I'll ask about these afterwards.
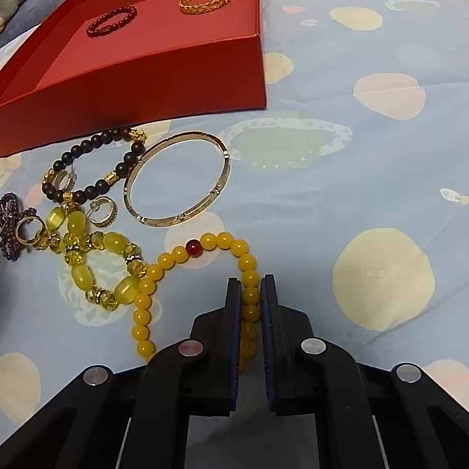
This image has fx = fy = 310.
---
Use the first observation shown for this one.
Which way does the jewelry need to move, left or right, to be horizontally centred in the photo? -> right
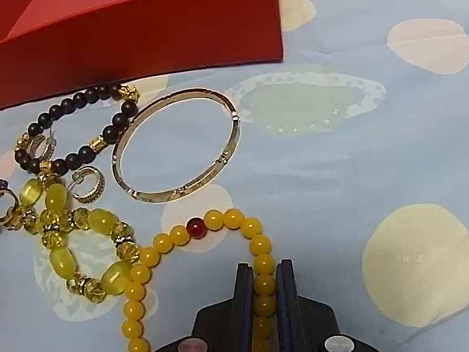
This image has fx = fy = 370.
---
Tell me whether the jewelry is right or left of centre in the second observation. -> left
